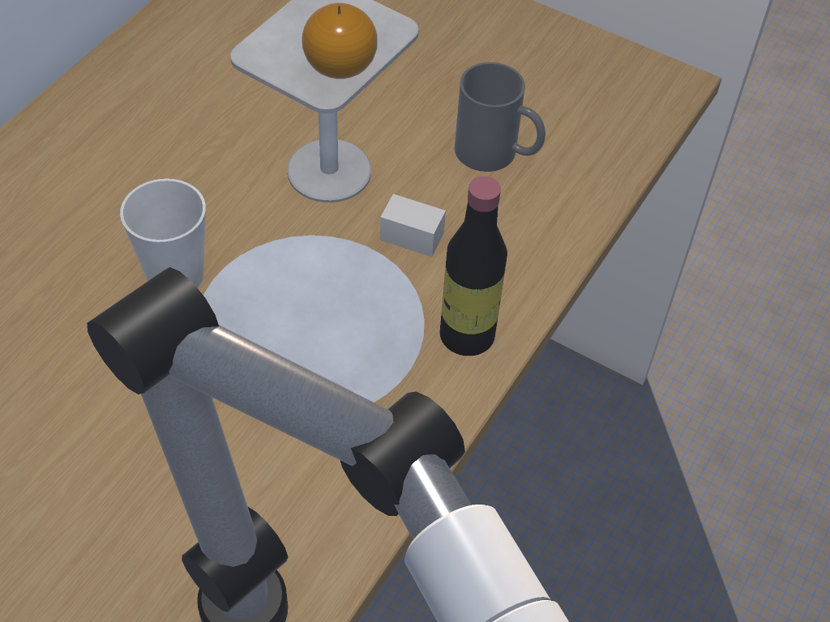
Depth of the cup seen at (164, 220) from the viewer? (in cm) Roughly is fine. 134
Give me the width of the block, please. (in cm) Roughly is fine. 7
need width of the mug seen at (493, 125)
(in cm) Roughly is fine. 10
Determine the distance from the mug seen at (493, 125) to the block seen at (412, 225). (in cm) Roughly is fine. 16
Looking at this photo, what's the depth of the block? (in cm) Roughly is fine. 137
